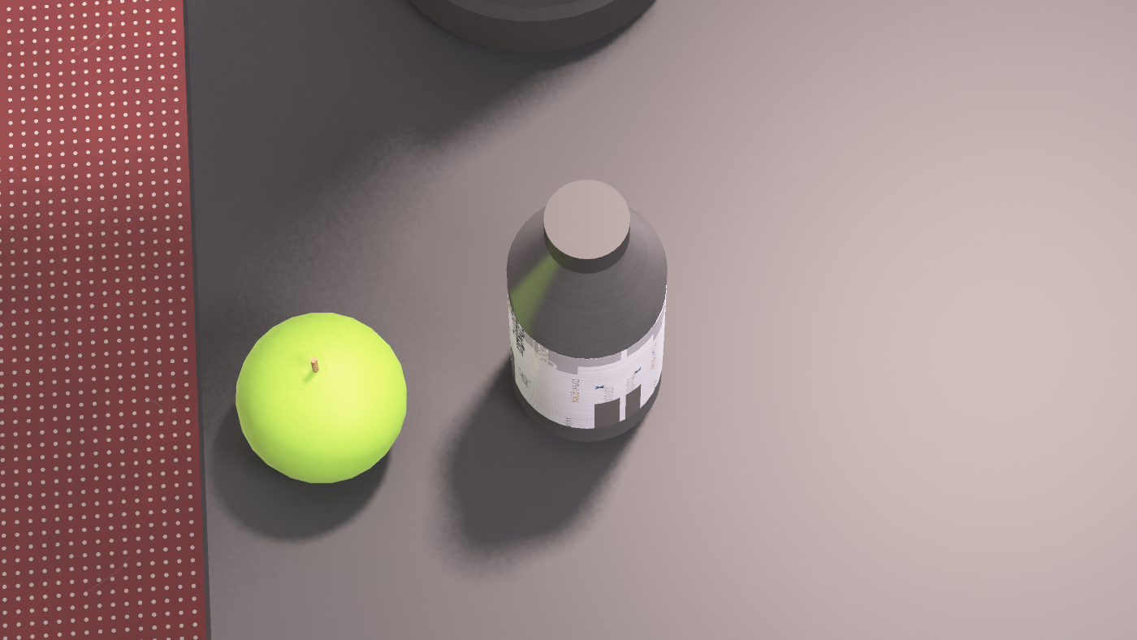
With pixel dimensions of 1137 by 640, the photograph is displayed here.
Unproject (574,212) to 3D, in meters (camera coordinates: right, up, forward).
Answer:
(0.002, 0.037, 1.193)

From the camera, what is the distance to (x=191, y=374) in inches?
85.89

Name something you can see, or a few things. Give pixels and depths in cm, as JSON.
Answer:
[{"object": "bottle", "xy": [586, 313], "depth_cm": 121.4}]

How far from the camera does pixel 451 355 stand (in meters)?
1.331

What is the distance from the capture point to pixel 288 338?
1.274 metres

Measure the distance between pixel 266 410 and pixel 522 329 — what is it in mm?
103

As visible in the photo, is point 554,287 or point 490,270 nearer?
point 554,287

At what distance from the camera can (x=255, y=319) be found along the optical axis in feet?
4.385

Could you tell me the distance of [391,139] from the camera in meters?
1.365

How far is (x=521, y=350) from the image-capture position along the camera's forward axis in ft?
4.144

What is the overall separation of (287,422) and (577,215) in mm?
148

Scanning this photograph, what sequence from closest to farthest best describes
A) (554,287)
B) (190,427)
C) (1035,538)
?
(554,287), (1035,538), (190,427)

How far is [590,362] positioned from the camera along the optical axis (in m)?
1.239

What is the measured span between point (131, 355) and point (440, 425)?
35.29 inches

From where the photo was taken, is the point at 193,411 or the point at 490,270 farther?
the point at 193,411

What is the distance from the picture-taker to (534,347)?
4.082 feet

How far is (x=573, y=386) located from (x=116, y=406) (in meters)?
0.956

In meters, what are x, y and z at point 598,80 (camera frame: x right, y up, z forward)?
(0.012, 0.095, 1.374)
